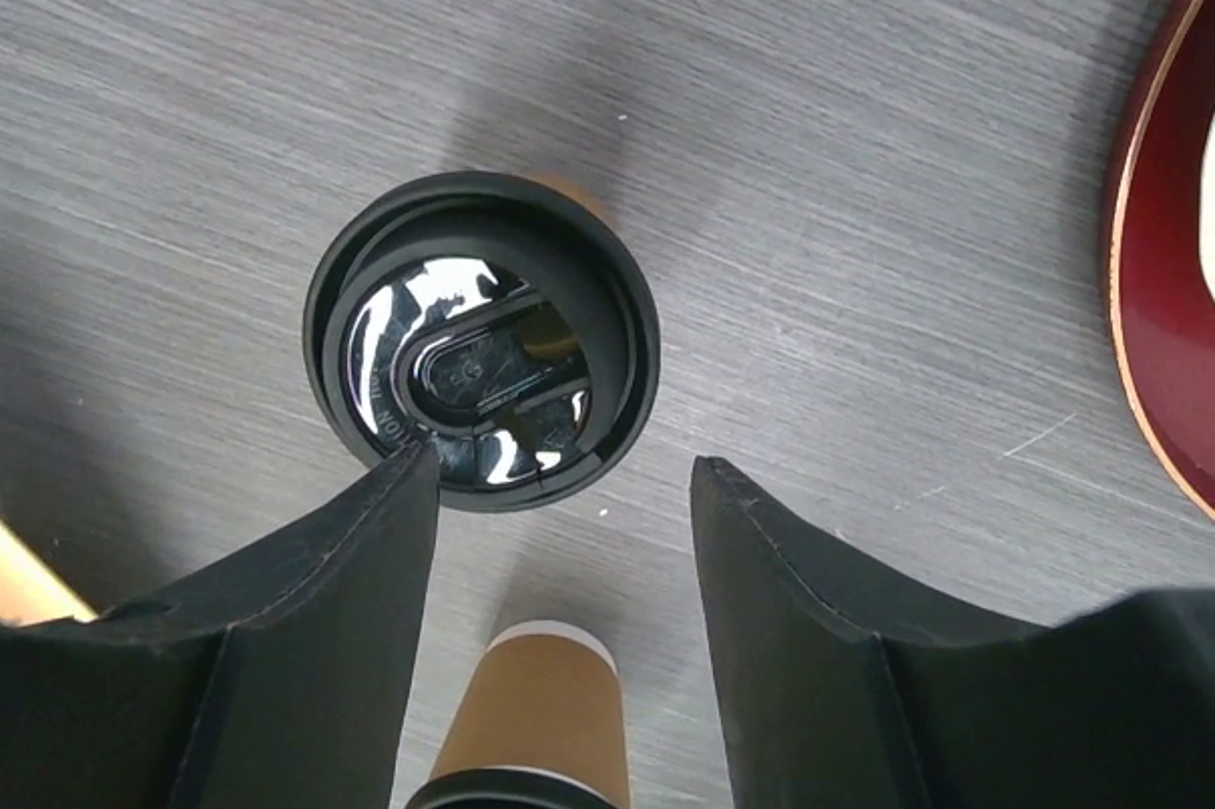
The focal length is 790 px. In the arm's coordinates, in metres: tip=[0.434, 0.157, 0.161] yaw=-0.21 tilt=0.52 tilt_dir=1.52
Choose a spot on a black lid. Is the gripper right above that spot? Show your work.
Black lid: pixel (480, 318)
Going straight down, the gripper lands at: (577, 399)
Offset right in the picture ~ -0.021 m
Offset up in the picture ~ 0.019 m
Picture right, in the arm's axes = (cos(yaw), sin(yaw)) = (cos(-0.21), sin(-0.21)) = (0.978, -0.208)
Picture up, in the arm's axes = (-sin(yaw), cos(yaw)) = (0.208, 0.978)
Move = offset right * picture right + offset up * picture up = -0.021 * (0.978, -0.208) + 0.019 * (0.208, 0.978) = (-0.017, 0.023) m
Target = tip + move = (0.434, 0.157) + (-0.017, 0.023) = (0.417, 0.180) m
Length of the move = sqrt((-0.017)**2 + 0.023**2) = 0.029 m
Lined up (within 0.02 m)? 0.029 >= 0.02, so no
